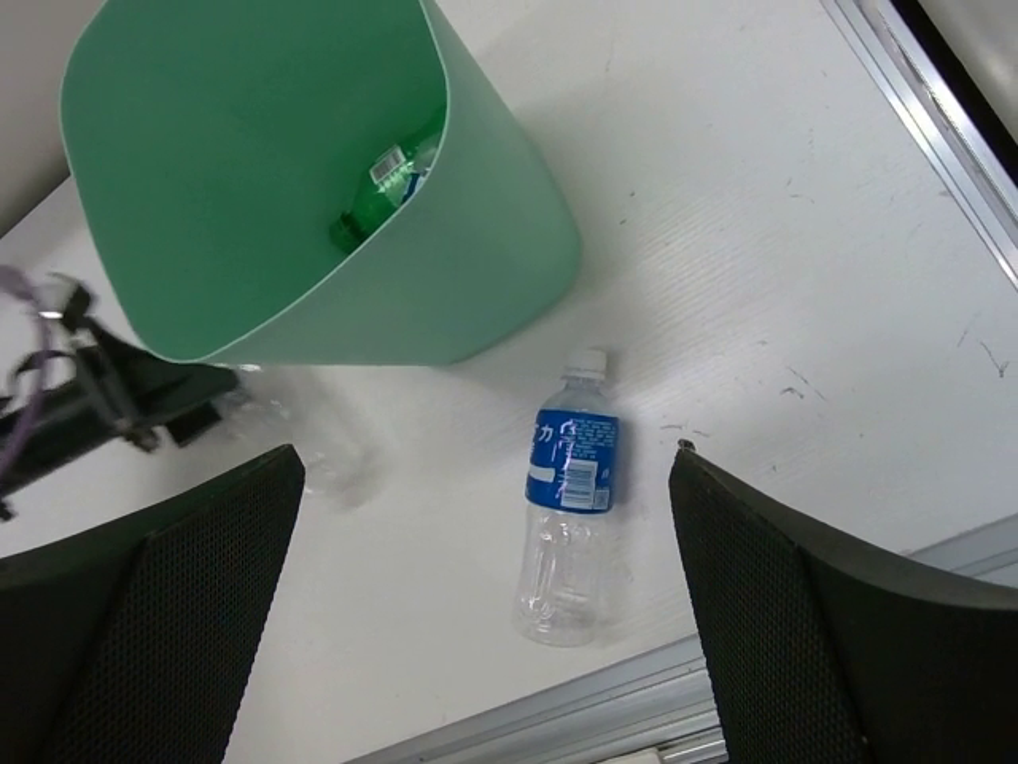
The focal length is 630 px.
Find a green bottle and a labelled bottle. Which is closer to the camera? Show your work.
Green bottle: pixel (398, 174), depth ≈ 48.0 cm
Labelled bottle: pixel (570, 481), depth ≈ 42.8 cm
Compare the depths: 42.8 < 48.0
Answer: labelled bottle
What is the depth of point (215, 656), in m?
0.11
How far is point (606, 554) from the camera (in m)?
0.48
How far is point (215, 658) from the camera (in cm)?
10.8
